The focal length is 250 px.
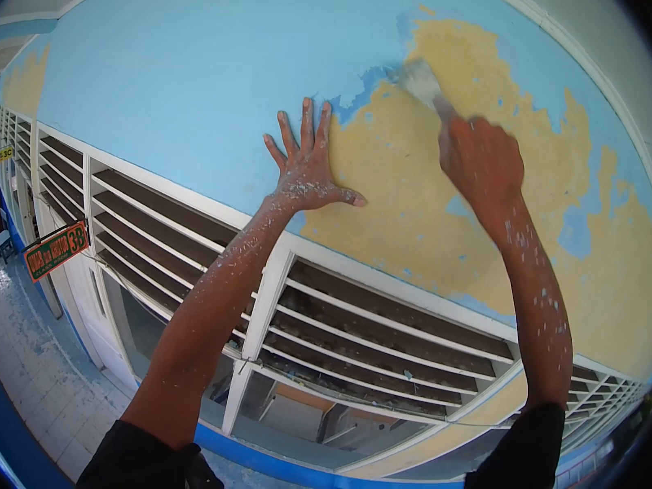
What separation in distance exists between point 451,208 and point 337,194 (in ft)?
0.662

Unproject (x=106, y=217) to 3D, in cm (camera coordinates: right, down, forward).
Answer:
(-76.8, -8.9, 62.1)

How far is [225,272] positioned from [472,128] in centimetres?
30.2

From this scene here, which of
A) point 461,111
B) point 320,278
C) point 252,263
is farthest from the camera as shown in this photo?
point 320,278

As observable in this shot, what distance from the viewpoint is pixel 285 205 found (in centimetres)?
32.5

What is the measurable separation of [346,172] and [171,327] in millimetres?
338

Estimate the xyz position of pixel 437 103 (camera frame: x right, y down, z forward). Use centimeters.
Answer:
(14.4, -17.5, 25.6)

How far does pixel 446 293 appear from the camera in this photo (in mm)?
459

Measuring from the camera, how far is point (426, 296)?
1.537ft

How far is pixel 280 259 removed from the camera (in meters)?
0.499

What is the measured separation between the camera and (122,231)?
0.618 metres

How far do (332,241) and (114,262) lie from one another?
847mm

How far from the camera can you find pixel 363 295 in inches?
22.45

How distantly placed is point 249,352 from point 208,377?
1.590 feet

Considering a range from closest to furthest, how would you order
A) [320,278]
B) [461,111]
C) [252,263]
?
1. [252,263]
2. [461,111]
3. [320,278]

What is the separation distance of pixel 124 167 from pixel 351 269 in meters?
0.642

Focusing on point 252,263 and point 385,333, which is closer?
point 252,263

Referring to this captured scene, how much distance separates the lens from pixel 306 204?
351 mm

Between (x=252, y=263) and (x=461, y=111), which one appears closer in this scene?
(x=252, y=263)

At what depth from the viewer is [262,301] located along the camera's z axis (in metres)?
0.566

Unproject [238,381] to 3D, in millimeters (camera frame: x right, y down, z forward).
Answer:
(-312, 503, 777)

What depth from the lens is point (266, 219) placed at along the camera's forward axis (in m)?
0.308

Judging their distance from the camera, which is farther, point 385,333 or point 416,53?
point 385,333
